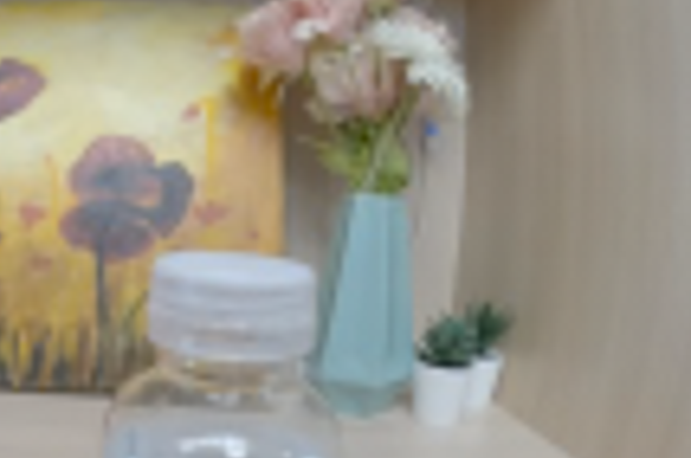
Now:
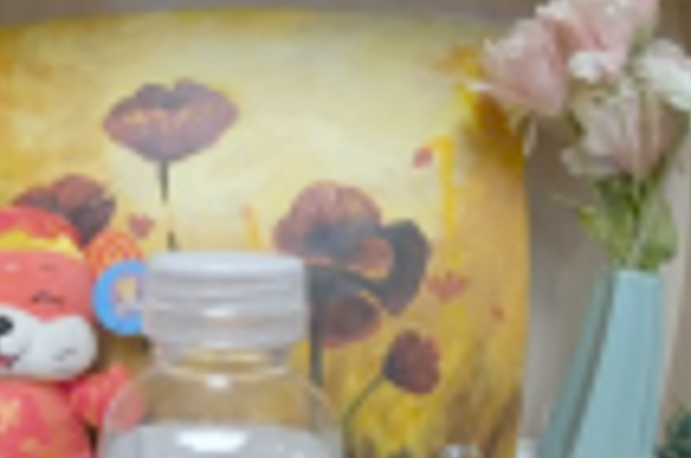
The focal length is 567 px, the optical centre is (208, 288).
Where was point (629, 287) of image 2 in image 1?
[365, 207]
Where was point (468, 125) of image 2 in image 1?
[232, 86]
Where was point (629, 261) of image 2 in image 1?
[364, 186]
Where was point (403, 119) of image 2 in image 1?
[177, 84]
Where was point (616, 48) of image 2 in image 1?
[336, 15]
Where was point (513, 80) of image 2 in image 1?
[257, 47]
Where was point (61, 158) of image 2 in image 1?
out of view
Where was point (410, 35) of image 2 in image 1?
[190, 17]
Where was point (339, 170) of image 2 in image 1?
[121, 125]
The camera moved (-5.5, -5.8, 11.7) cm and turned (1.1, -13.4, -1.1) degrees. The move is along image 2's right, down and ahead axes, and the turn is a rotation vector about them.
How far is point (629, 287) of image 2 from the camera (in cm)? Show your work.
Match in image 1: (365, 207)
Lens distortion: too large to triangulate
Estimated depth ≈ 32.0 cm
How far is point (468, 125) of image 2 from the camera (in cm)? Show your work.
Match in image 1: (232, 86)
Lens distortion: too large to triangulate
Estimated depth ≈ 40.4 cm
